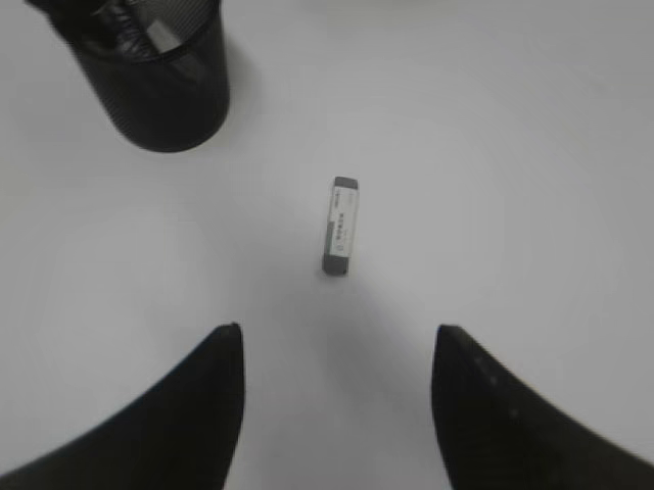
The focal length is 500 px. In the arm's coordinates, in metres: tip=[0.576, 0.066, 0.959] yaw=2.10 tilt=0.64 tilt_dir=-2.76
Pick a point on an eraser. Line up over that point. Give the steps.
Eraser: at (343, 208)
Spot straight below the gripper: (298, 367)
Offset right in the image ≈ 0.026 m
Offset up in the image ≈ 0.095 m
Image right, in the arm's axes = (cos(yaw), sin(yaw)) = (cos(2.10), sin(2.10)) = (-0.505, 0.863)
Image up, in the arm's axes = (-sin(yaw), cos(yaw)) = (-0.863, -0.505)
Move = offset right × image right + offset up × image up = 0.026 × (-0.505, 0.863) + 0.095 × (-0.863, -0.505) = (-0.095, -0.026) m
New position = tip + move = (0.576, 0.066) + (-0.095, -0.026) = (0.481, 0.040) m
Distance to move = √((-0.095)² + (-0.026)²) = 0.098 m
Lined up already (within 0.02 m)? 0.098 ≥ 0.02, so no
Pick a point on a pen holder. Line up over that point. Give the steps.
Pen holder: at (167, 99)
Spot straight below the gripper: (298, 367)
Offset right in the image ≈ -0.077 m
Offset up in the image ≈ 0.139 m
Image right, in the arm's axes = (cos(yaw), sin(yaw)) = (cos(2.10), sin(2.10)) = (-0.505, 0.863)
Image up, in the arm's axes = (-sin(yaw), cos(yaw)) = (-0.863, -0.505)
Move = offset right × image right + offset up × image up = -0.077 × (-0.505, 0.863) + 0.139 × (-0.863, -0.505) = (-0.081, -0.137) m
New position = tip + move = (0.576, 0.066) + (-0.081, -0.137) = (0.495, -0.071) m
Distance to move = √((-0.081)² + (-0.137)²) = 0.159 m
Lined up already (within 0.02 m)? 0.159 ≥ 0.02, so no
